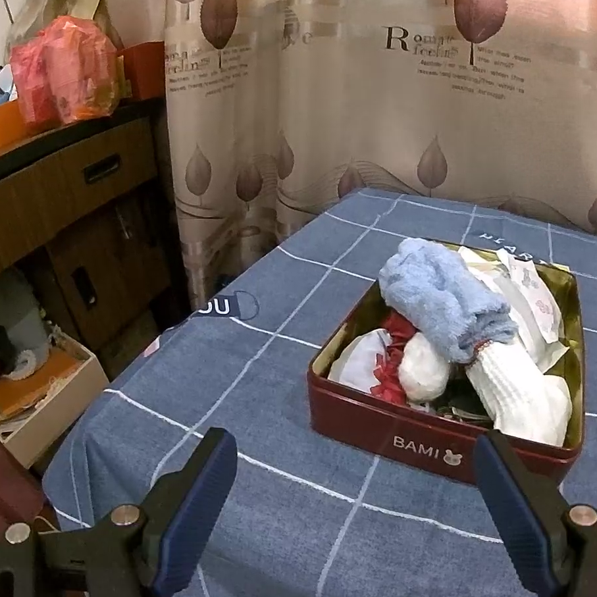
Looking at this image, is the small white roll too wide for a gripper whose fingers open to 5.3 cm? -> nope
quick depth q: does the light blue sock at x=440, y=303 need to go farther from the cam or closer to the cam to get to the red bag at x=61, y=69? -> farther
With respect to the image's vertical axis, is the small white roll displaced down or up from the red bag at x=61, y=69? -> down
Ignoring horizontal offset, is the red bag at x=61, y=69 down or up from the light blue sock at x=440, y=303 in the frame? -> up
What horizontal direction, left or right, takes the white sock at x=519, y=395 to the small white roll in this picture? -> left
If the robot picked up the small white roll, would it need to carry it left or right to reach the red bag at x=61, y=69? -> left
